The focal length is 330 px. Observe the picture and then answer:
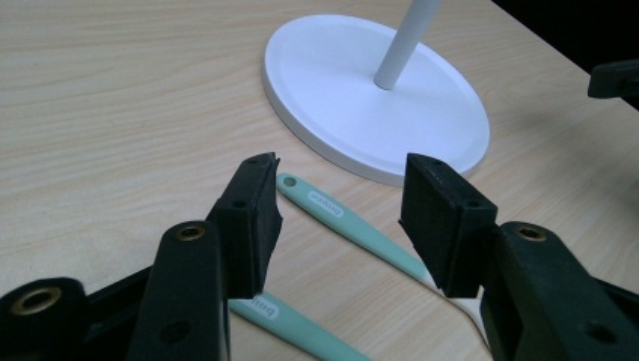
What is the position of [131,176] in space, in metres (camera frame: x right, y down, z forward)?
(-0.104, -0.002, 0.182)

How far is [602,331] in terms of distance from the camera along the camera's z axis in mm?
50

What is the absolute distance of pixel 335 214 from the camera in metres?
0.196

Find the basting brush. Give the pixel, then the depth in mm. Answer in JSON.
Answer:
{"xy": [294, 327], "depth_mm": 153}

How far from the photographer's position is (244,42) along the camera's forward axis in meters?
0.286

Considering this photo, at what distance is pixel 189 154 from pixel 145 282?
141 millimetres

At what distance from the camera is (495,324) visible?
71 millimetres

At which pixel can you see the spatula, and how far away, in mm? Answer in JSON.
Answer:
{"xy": [354, 226], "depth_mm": 195}

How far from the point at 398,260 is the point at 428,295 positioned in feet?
0.087

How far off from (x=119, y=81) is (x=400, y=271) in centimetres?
22.1

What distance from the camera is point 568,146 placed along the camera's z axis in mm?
343

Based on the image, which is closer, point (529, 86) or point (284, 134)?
point (284, 134)

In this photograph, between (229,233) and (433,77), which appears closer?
(229,233)

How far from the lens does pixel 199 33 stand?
0.275 meters

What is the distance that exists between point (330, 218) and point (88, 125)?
15.5 cm

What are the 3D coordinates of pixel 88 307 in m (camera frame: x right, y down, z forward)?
(-0.044, 0.025, 0.062)

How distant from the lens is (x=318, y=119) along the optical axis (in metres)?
0.236

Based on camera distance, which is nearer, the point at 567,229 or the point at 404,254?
the point at 404,254

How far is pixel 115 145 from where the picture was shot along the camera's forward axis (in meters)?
0.191
